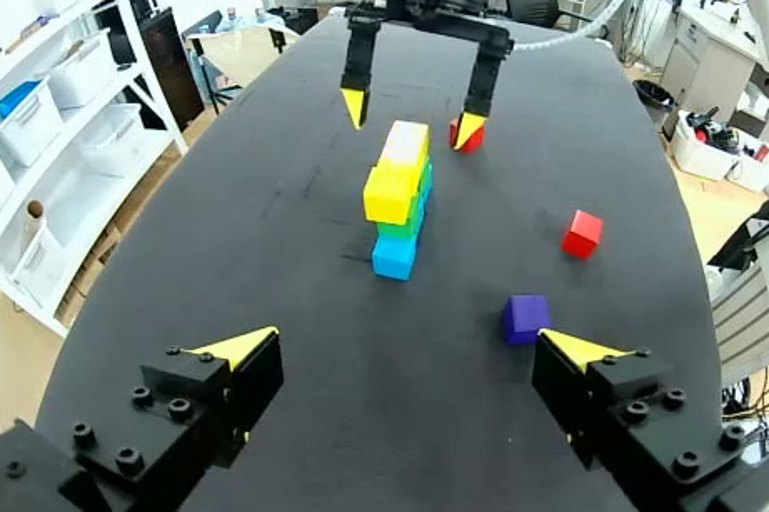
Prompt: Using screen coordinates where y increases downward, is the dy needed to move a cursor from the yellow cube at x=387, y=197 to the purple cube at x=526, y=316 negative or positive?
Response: positive

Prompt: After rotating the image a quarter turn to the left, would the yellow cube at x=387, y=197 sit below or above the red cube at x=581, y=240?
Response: below

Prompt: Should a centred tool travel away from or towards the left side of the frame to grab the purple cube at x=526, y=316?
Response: away from

